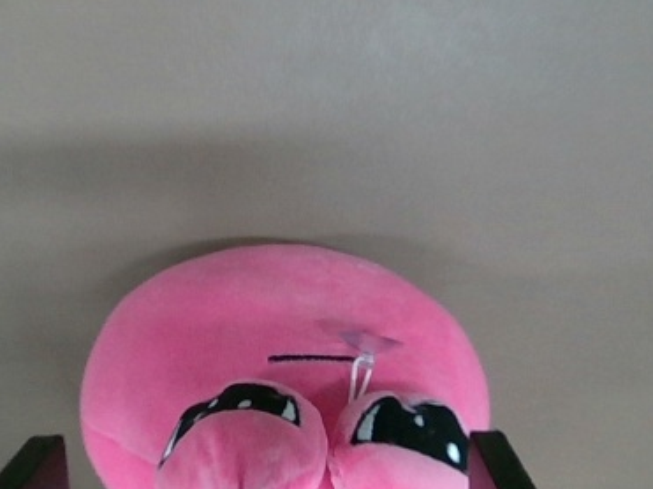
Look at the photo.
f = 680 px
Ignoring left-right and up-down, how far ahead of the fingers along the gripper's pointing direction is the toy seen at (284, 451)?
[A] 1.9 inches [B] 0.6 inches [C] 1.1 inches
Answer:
[A] 1.9 inches
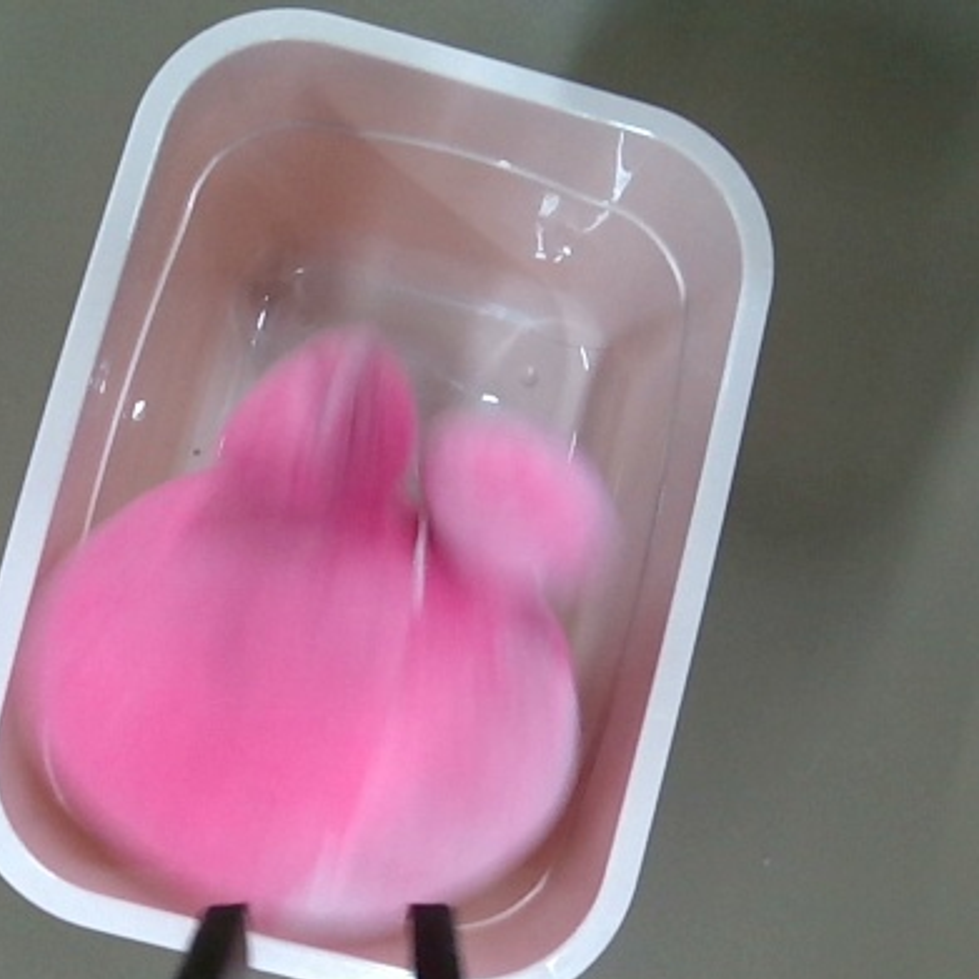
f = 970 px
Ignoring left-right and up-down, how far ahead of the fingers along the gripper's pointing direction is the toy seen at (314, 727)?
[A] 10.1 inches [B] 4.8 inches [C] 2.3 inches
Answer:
[B] 4.8 inches
